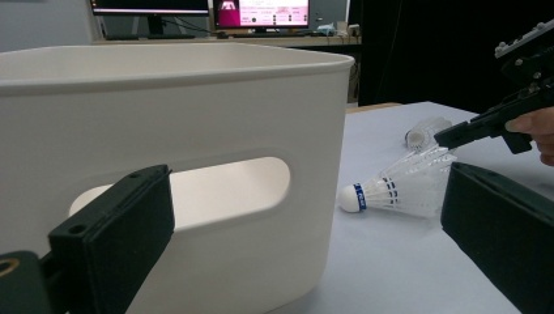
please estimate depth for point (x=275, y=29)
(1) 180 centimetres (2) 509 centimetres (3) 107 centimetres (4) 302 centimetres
(1)

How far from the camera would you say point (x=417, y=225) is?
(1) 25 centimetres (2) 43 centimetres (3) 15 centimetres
(1)

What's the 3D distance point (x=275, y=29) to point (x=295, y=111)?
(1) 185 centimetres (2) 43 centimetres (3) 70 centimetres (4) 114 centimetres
(1)

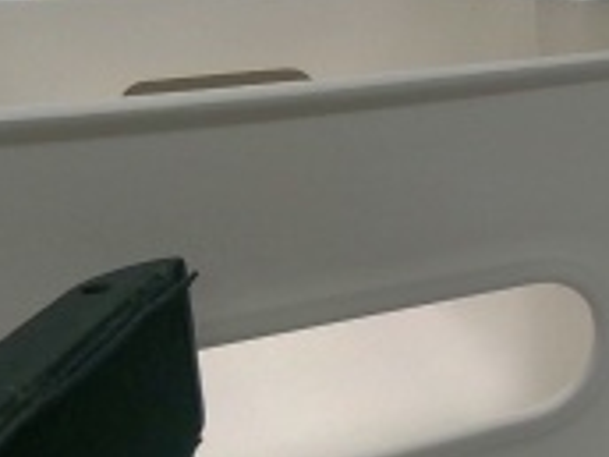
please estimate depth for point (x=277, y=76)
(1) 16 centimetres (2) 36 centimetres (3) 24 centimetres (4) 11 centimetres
(2)

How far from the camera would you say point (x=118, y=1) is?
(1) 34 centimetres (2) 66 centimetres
(1)

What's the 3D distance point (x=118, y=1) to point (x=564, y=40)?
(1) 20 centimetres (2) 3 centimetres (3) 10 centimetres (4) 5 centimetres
(1)

